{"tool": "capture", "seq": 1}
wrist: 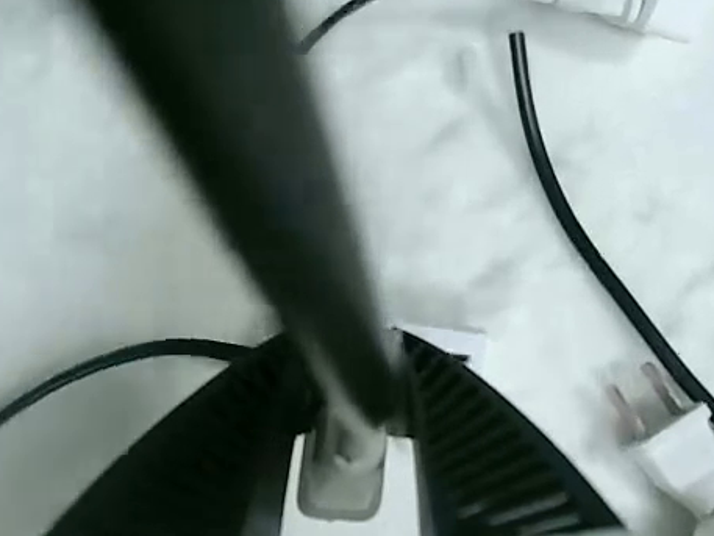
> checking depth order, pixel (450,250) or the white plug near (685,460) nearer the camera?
the white plug near (685,460)
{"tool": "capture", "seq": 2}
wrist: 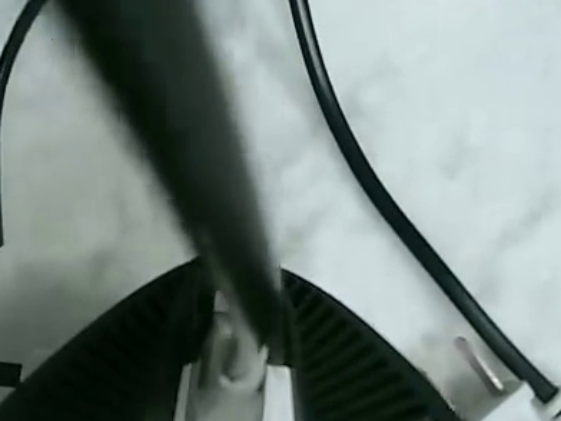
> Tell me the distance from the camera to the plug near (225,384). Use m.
0.124 meters
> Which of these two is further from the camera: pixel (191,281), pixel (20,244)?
pixel (20,244)
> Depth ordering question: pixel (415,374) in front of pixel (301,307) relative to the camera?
yes
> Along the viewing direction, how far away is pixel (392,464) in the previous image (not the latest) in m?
0.187 meters
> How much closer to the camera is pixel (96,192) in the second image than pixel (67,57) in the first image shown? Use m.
0.056 meters
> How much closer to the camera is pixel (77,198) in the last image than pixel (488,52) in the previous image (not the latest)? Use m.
0.062 meters
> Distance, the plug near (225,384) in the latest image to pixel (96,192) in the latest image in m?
0.067 meters
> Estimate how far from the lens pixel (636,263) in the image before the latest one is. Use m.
0.206 meters
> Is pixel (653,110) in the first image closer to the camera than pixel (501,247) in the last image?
no
